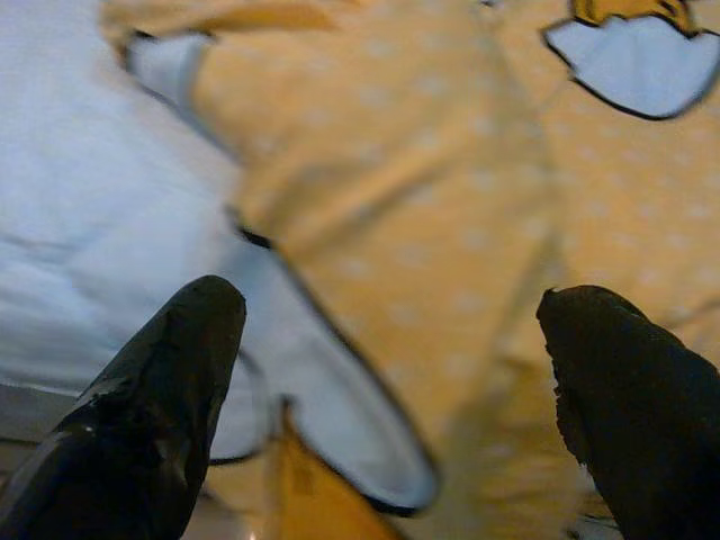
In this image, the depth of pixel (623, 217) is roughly 28 centimeters.
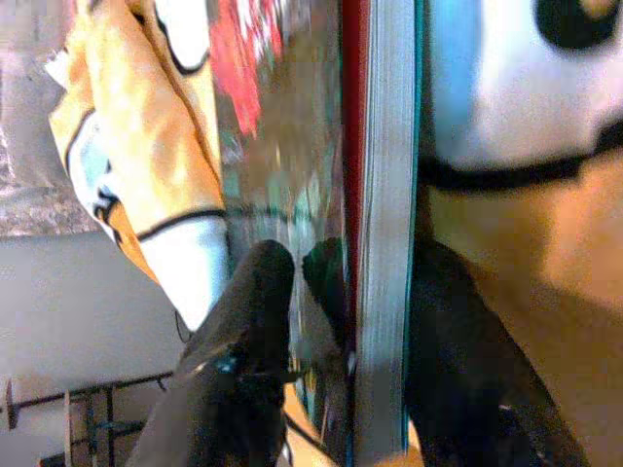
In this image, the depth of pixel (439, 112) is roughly 8 centimeters.
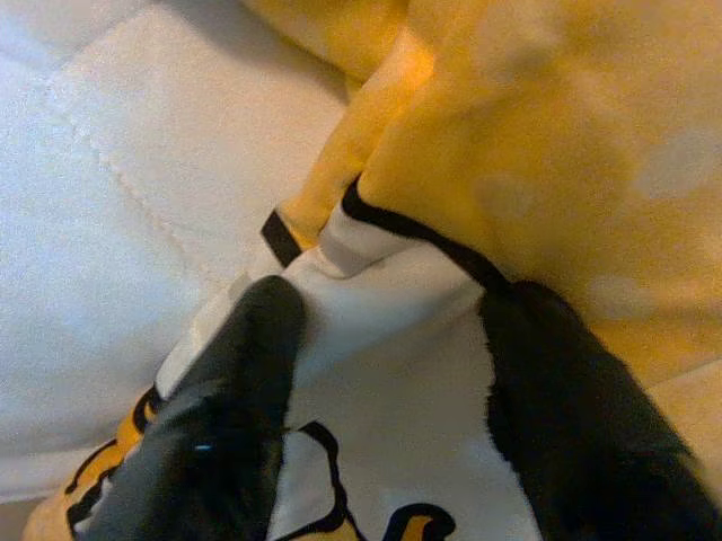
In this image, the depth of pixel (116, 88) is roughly 11 centimeters.
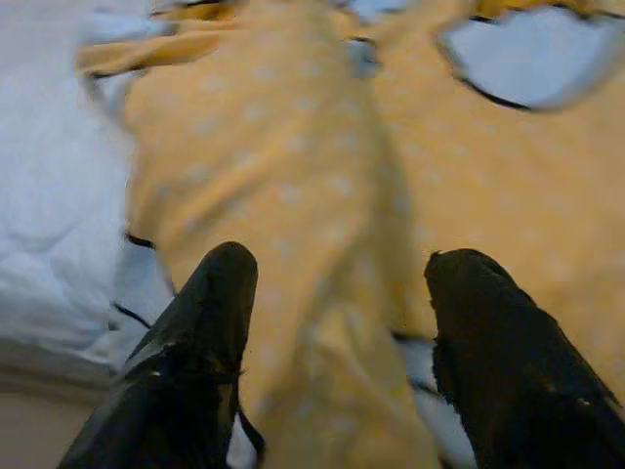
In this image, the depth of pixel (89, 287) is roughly 33 centimeters.
